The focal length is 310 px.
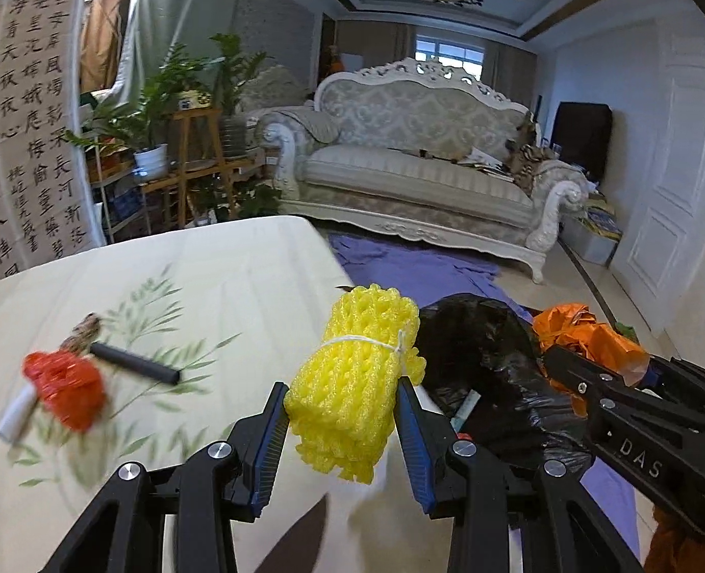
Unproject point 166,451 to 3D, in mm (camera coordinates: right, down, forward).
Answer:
(-109, 94, 140)

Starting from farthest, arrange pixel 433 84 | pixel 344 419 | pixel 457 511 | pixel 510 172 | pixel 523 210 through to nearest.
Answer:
pixel 433 84, pixel 510 172, pixel 523 210, pixel 344 419, pixel 457 511

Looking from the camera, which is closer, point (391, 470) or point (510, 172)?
point (391, 470)

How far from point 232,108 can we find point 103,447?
1.497 meters

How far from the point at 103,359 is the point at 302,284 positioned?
0.190 metres

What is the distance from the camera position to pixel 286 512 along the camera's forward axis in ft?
0.409

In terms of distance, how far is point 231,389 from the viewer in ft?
0.606

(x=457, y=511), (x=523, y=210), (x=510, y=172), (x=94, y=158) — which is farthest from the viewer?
(x=510, y=172)

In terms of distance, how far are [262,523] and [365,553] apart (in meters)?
0.053

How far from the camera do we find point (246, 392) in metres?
0.184

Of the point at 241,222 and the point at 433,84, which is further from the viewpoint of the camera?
the point at 433,84

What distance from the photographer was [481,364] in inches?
15.66

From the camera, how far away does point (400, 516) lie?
12.8cm

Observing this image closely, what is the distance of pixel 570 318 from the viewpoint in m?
0.162

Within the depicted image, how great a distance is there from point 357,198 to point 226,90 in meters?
0.894

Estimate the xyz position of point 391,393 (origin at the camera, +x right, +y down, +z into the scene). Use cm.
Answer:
(1.4, 3.7, 10.4)

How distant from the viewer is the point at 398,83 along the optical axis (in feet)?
6.247

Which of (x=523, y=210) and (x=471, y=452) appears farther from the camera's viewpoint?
(x=523, y=210)

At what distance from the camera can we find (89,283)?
0.864 feet

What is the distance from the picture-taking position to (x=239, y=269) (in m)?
0.302

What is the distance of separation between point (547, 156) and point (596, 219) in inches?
42.07

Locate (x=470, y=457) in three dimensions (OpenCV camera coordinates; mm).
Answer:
(32, 45, 70)

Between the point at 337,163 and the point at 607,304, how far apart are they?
192.7cm
